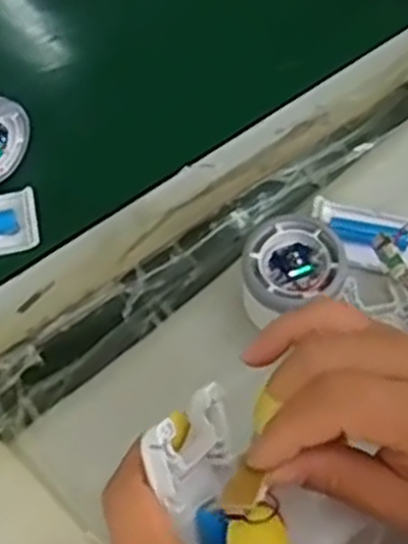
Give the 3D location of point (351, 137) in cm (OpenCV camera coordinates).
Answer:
(10.2, -9.3, 54.0)

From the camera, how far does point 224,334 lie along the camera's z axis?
0.480 metres

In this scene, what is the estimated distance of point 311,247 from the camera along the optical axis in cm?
45.2

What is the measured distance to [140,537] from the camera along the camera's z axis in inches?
11.47

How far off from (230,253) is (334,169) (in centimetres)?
9.4

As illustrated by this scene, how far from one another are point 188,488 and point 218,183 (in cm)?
25.6

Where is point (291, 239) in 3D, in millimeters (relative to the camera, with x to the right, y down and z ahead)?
(50, -20, 455)

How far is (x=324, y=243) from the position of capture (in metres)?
0.453

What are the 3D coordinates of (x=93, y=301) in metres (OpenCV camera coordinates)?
(-0.067, 0.016, 0.504)

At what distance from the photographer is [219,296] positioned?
486 mm

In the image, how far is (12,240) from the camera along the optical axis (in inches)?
20.72

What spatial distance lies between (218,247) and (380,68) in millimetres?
223

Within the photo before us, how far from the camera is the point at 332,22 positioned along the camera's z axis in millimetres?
978

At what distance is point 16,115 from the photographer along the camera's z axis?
0.542m

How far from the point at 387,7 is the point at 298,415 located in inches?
28.48

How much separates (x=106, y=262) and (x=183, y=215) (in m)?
0.057

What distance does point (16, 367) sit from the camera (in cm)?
48.8
